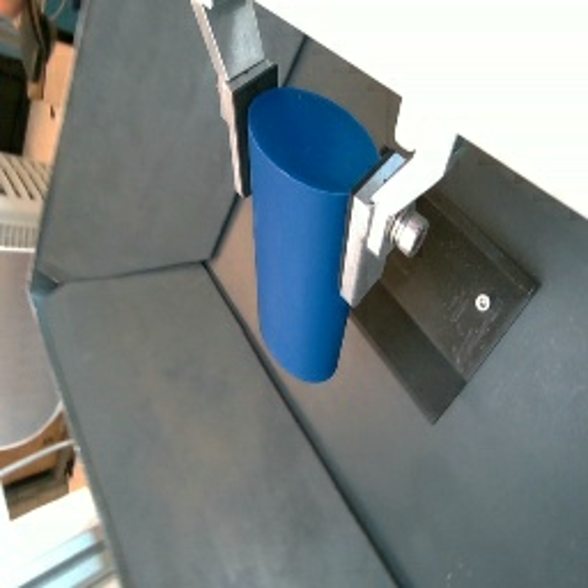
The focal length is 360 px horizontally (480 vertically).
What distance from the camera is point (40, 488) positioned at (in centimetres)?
249.2

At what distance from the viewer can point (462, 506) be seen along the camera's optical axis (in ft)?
0.975

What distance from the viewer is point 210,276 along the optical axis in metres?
0.475

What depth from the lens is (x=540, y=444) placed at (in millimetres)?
264

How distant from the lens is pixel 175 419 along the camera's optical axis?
39.9 cm

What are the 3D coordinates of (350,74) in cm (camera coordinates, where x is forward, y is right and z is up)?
(35.2, 6.2, 16.2)

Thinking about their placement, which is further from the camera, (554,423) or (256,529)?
(256,529)

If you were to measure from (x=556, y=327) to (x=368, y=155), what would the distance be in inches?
8.41

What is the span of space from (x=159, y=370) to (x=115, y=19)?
292 millimetres

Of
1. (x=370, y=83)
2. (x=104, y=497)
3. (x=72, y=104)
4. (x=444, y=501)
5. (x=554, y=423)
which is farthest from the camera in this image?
(x=72, y=104)

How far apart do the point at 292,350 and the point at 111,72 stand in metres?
0.357

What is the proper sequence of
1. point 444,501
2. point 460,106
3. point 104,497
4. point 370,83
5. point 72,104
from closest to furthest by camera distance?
point 460,106 → point 444,501 → point 370,83 → point 104,497 → point 72,104

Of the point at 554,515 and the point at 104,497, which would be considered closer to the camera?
the point at 554,515

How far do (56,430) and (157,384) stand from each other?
6.848 ft

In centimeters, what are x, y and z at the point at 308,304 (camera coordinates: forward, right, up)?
(15.6, 0.9, -0.3)

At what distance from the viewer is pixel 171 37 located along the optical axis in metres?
0.378

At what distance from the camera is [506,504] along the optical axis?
10.95 inches

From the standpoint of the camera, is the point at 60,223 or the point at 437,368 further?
the point at 60,223

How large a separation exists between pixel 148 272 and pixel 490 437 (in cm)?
41.9

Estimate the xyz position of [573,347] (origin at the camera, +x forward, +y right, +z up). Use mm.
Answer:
(251, 202, -29)

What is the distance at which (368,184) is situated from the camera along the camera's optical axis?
11.6 centimetres

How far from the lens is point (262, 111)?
13.8cm

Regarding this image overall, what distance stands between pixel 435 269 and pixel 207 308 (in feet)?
0.898
